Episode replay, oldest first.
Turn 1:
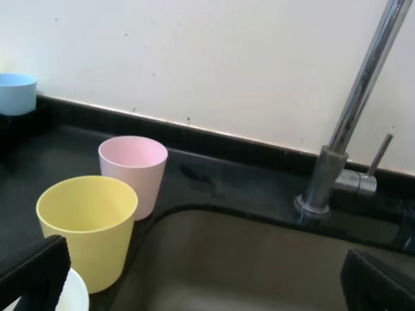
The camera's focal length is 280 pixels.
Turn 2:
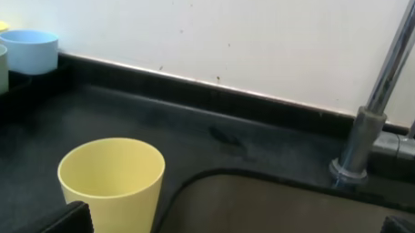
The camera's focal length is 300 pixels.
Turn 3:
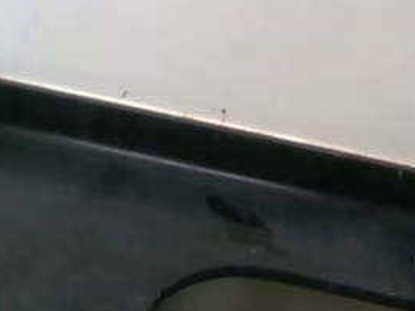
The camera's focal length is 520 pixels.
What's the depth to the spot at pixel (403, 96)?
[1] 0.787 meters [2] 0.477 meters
[2] 0.477 meters
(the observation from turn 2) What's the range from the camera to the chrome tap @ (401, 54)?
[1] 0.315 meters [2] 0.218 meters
[1] 0.315 meters
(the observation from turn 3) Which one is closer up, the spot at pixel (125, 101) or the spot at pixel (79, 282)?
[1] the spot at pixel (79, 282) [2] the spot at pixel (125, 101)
[1] the spot at pixel (79, 282)
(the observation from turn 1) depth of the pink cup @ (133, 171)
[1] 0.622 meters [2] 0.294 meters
[2] 0.294 meters
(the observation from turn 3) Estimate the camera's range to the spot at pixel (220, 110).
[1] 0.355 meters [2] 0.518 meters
[2] 0.518 meters
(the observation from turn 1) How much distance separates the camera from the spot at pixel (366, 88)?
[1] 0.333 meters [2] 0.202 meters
[1] 0.333 meters
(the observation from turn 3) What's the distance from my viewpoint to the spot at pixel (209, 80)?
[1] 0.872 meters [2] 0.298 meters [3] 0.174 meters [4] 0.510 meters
[4] 0.510 meters
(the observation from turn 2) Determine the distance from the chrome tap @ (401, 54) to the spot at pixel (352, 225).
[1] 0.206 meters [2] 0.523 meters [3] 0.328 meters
[1] 0.206 meters
